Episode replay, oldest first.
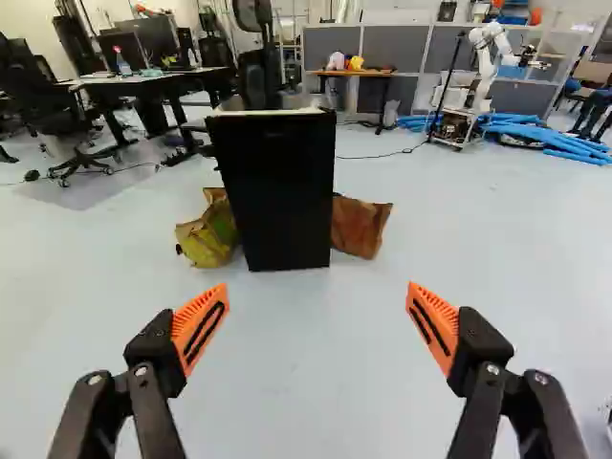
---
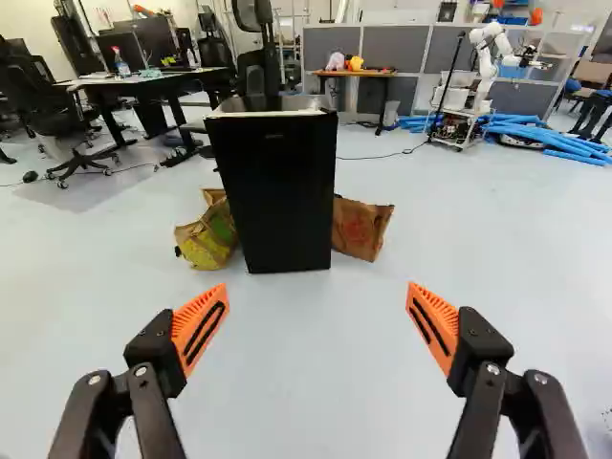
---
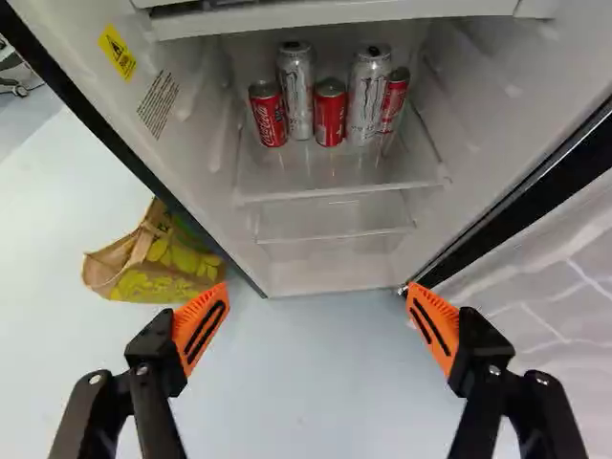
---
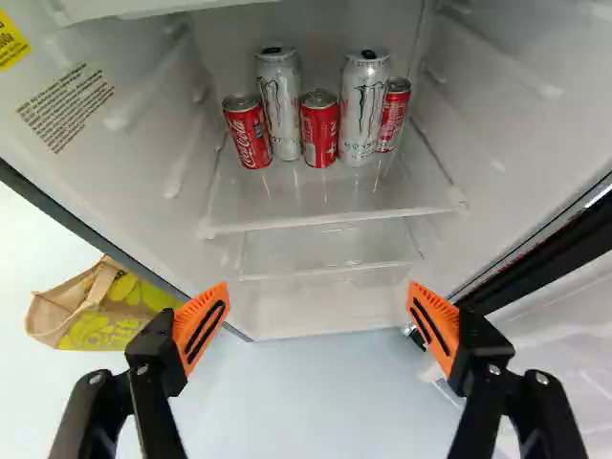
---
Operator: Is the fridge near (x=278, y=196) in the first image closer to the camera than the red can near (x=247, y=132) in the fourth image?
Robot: no
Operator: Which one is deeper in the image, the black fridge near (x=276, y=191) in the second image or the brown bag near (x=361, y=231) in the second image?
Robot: the brown bag
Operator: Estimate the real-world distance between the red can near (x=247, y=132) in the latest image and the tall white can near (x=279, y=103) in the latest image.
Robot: ~0.06 meters
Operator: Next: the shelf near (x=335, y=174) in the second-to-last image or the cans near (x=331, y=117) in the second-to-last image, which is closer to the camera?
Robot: the cans
